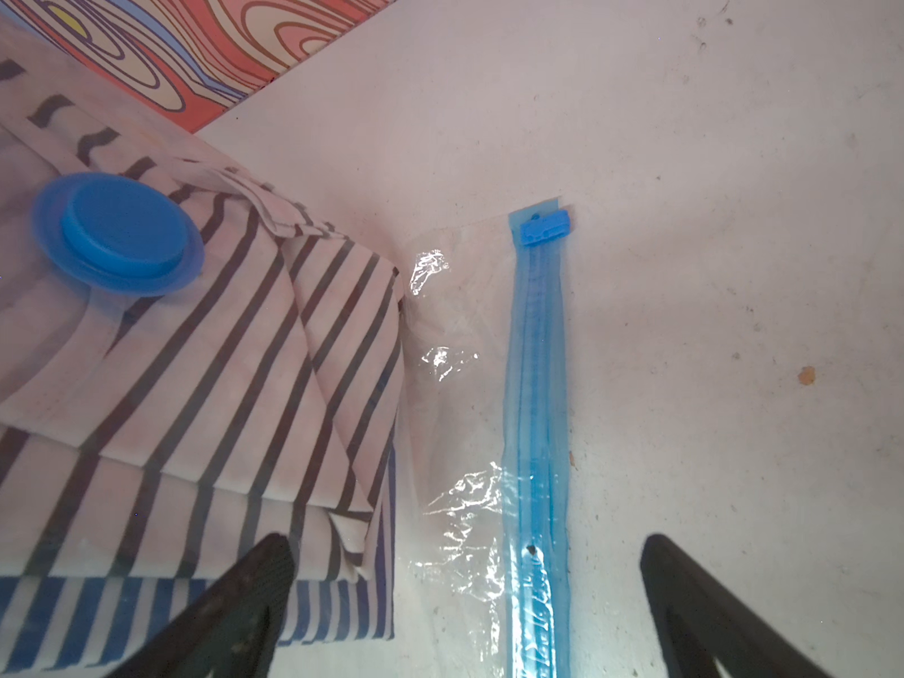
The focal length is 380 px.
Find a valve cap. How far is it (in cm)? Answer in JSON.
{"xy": [120, 231], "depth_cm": 14.6}
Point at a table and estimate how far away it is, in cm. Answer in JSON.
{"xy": [762, 292], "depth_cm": 18.6}
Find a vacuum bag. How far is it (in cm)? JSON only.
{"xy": [445, 365], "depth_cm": 25.3}
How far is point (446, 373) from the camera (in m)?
0.25
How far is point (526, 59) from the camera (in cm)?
29.1
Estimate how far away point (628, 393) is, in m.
0.20
